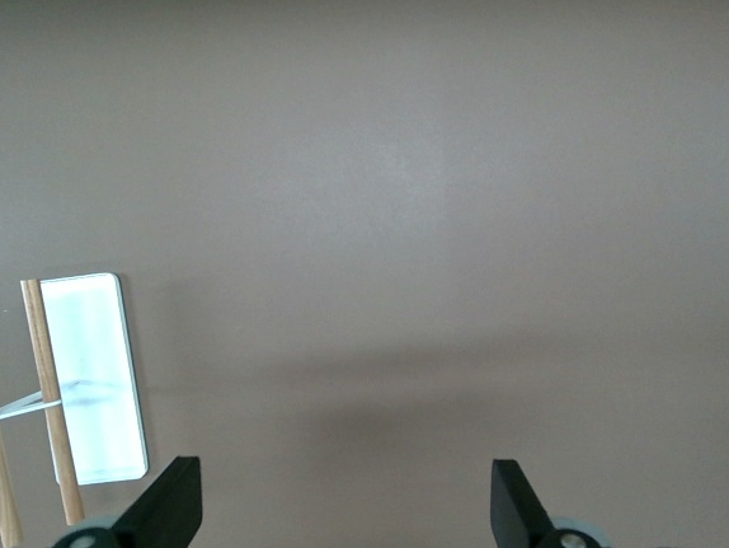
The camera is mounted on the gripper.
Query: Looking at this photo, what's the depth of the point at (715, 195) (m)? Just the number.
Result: 0.517
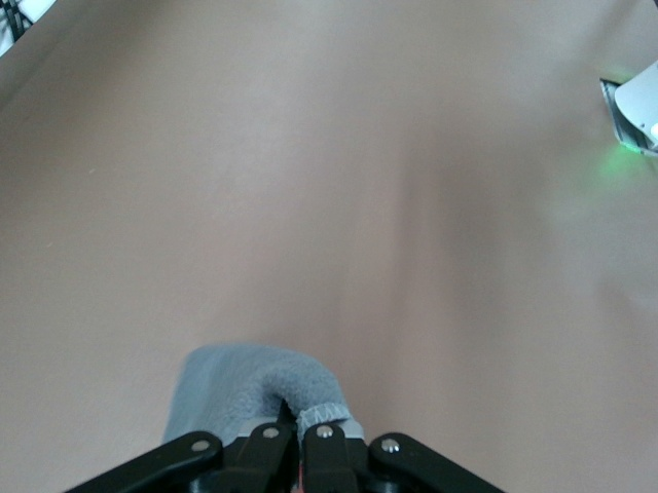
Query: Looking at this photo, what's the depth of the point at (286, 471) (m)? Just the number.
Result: 0.115
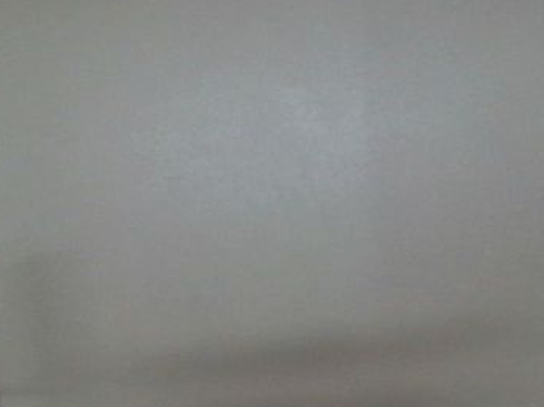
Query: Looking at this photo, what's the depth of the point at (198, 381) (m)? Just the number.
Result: 0.551
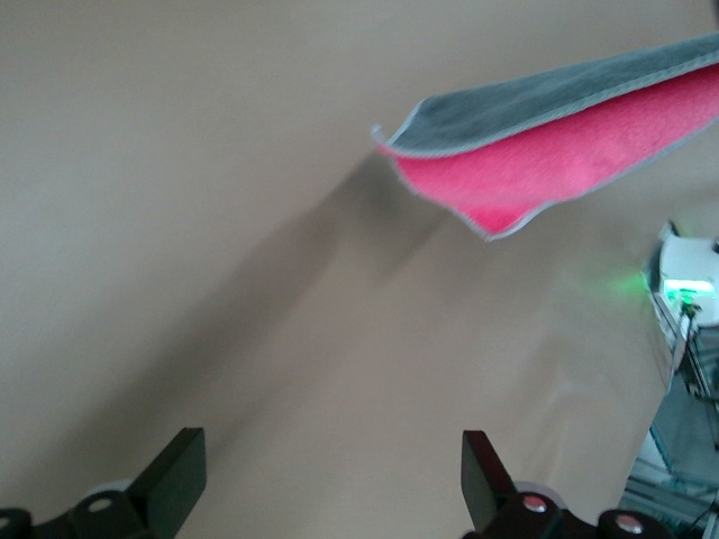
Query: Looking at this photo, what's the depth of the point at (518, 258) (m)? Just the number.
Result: 0.603
